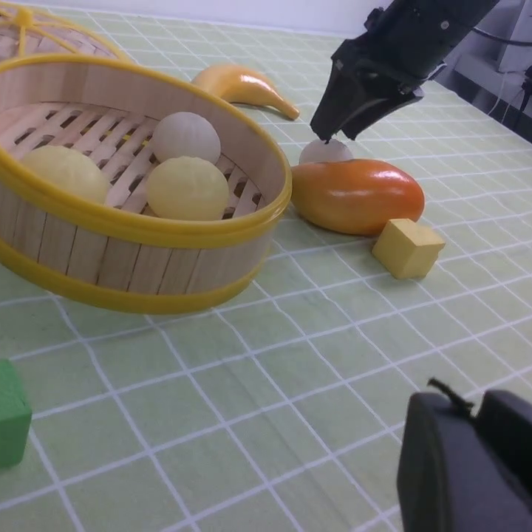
If the left arm grips the basket seen at (128, 261) across its width and the right arm grips the yellow cube seen at (406, 248) the same way, which arm's gripper is open wider, right arm or left arm?
Left arm

Which would be more likely to stick out past the edges of a small coaster if placed on it, the basket seen at (128, 261) or the yellow cube seen at (406, 248)?
The basket

